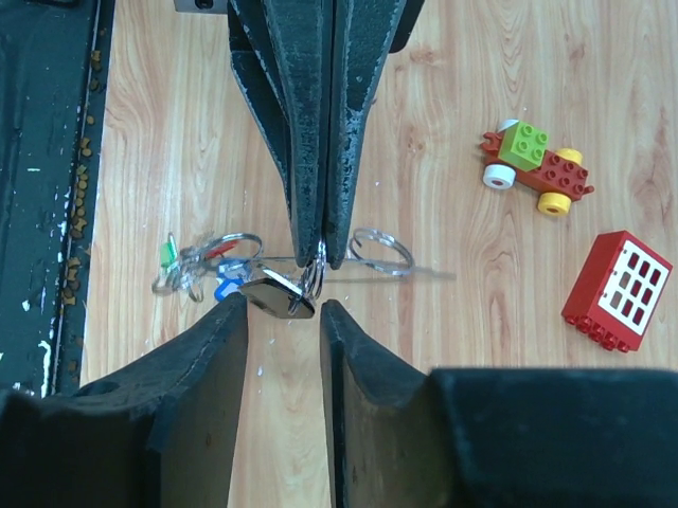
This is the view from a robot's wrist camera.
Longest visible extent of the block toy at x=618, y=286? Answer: 0.104 meters
